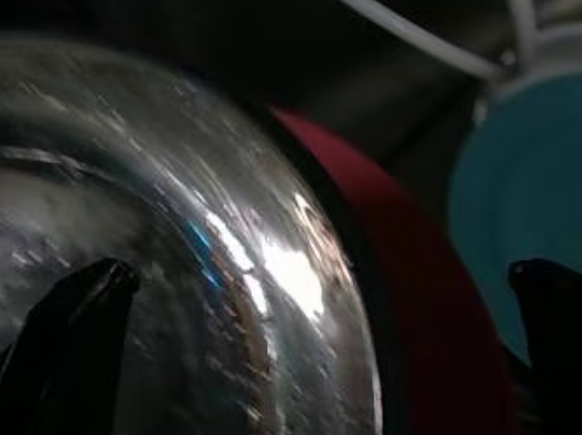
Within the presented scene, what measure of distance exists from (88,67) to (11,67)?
18mm

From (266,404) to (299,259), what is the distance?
2.8cm

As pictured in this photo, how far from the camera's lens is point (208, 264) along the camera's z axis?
0.142 meters

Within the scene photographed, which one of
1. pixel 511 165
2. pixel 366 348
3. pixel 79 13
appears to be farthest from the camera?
pixel 511 165

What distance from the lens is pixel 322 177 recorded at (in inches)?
5.36

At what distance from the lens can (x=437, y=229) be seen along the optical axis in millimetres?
204

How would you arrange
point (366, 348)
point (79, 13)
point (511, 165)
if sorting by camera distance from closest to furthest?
point (366, 348) < point (79, 13) < point (511, 165)

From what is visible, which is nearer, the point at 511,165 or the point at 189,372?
the point at 189,372

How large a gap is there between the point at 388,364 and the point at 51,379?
6.0 cm

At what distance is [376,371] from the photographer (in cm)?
11.9

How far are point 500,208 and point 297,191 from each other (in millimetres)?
368

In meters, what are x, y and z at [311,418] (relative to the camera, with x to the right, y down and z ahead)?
(0.004, 0.035, 0.126)

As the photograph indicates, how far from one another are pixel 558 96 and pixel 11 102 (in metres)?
0.423

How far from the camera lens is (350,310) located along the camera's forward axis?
124mm

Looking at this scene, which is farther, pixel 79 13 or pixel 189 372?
pixel 79 13

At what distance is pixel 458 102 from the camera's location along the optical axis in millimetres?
548

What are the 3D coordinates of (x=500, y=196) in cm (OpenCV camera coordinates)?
(13.9, -1.4, 47.6)

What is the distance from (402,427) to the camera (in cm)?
11.7

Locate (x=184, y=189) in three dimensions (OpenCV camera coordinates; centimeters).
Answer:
(-2.2, -0.6, 14.4)

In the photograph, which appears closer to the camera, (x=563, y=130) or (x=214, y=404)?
(x=214, y=404)

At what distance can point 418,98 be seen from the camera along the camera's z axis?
1.788 ft

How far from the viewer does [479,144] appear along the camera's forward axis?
0.485m

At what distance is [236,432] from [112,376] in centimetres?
4.0
